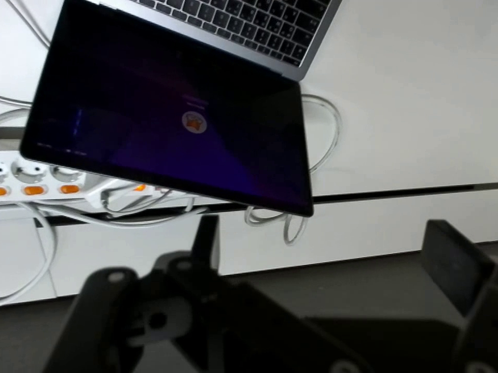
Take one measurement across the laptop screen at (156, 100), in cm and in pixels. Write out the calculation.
True span: about 30.2 cm
Endpoints: (41, 76), (305, 132)
Apparent span = sqrt((305 - 41)^2 + (132 - 76)^2) = 270 px
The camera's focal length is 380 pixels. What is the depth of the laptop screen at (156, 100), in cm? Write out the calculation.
Depth = focal length * true span / apparent span = 380 * 30.2 / 270 = 42.5 cm
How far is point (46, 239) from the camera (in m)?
0.58
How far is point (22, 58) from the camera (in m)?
0.44
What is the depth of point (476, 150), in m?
0.72
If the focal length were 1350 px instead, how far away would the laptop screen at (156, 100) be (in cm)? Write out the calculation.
Depth = focal length * true span / apparent span = 1350 * 30.2 / 270 = 151.0 cm
